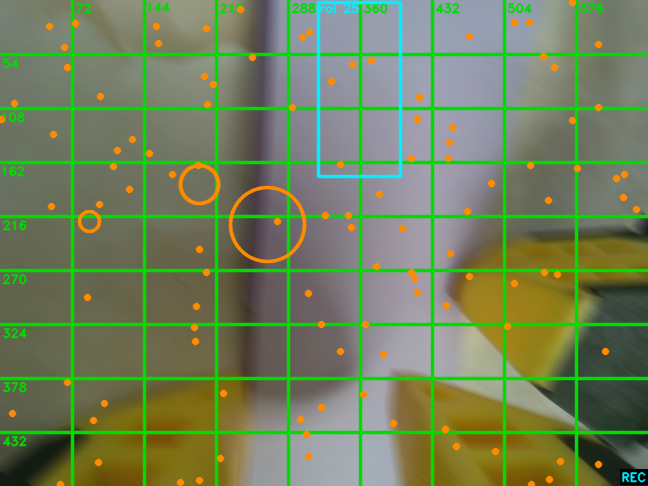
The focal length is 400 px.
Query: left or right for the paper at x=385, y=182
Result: That's right.
